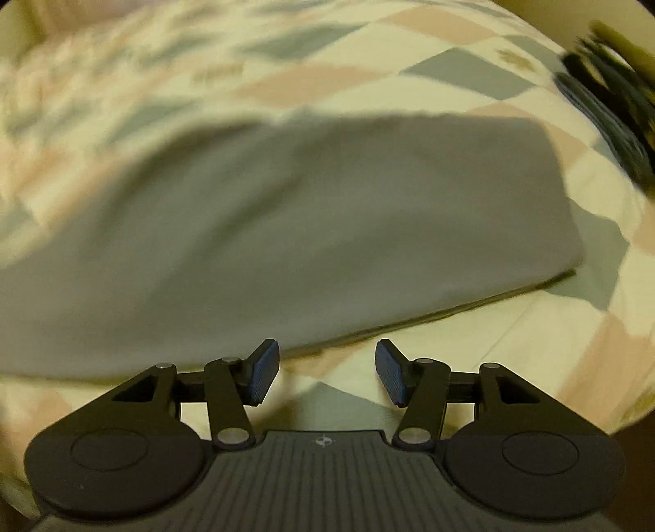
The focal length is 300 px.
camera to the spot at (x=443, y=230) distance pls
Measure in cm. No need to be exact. It's roughly 19 centimeters from the lens.
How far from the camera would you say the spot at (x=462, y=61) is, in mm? Depth: 314 millimeters.
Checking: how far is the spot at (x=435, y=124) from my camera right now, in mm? Roughly 212 millimeters.
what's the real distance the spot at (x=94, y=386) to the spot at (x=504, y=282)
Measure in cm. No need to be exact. Roughly 31 centimeters in a straight line.
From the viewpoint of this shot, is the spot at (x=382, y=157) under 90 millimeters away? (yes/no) no
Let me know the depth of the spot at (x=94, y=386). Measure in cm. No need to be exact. Its depth is about 17 centimeters.
